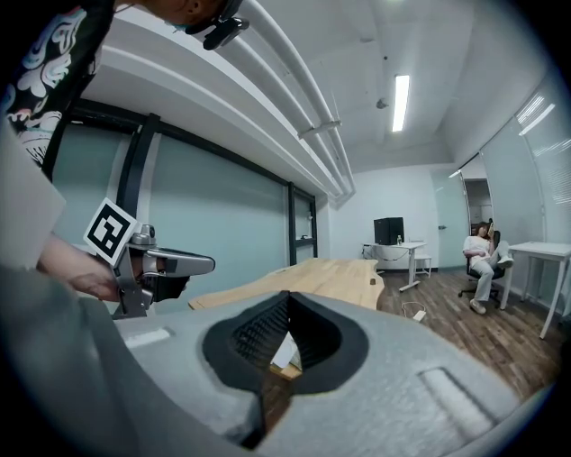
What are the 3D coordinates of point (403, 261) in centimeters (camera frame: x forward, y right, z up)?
(254.4, 274.7, -79.8)

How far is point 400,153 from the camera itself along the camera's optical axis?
8.459 feet

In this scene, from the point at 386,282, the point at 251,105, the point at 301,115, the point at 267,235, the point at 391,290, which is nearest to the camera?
the point at 251,105

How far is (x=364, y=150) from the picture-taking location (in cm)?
307.8

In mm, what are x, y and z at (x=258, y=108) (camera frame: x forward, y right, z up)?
(859, -224, 952)

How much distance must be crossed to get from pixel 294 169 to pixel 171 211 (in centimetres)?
129.0

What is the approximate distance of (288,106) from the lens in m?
0.843

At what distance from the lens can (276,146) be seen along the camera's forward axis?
117.6cm

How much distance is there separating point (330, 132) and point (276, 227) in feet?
4.154

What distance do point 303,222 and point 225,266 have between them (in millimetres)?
1683

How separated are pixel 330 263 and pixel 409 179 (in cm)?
320.7

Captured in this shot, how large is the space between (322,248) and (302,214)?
0.820 m

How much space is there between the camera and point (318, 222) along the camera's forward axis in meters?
2.710

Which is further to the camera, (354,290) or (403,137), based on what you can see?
(403,137)

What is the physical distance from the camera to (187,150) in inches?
32.70

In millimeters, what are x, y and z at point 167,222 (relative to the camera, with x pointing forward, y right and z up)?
(748, -785, 39)

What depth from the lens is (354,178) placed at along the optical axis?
325.1cm

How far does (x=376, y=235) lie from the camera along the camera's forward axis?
2.393 m

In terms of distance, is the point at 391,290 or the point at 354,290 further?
the point at 391,290

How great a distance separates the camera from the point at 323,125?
40.80 inches

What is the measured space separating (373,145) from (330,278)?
392.2 cm

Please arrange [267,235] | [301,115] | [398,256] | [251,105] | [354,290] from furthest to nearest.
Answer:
[398,256] > [267,235] > [301,115] > [251,105] > [354,290]

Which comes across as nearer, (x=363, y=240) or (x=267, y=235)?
(x=267, y=235)
